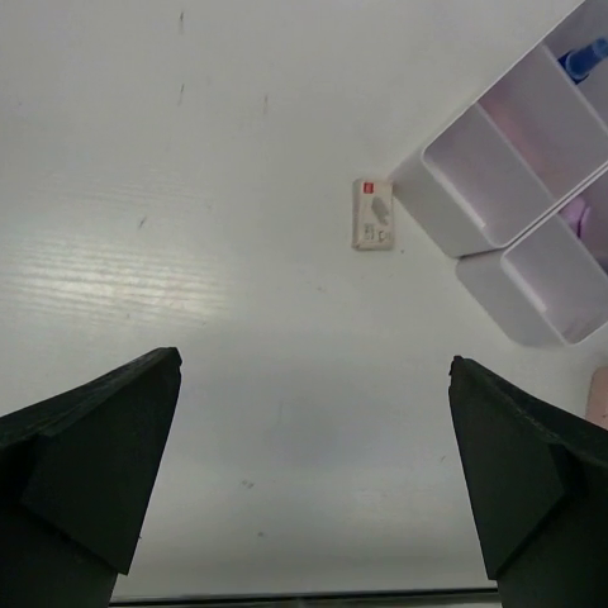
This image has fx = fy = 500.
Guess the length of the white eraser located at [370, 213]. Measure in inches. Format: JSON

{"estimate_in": 2.2}

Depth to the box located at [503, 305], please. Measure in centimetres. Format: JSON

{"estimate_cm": 40.6}

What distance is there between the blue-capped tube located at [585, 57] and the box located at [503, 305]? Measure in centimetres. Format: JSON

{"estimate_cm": 18.4}

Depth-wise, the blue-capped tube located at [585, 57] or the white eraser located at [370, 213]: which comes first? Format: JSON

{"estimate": "blue-capped tube"}

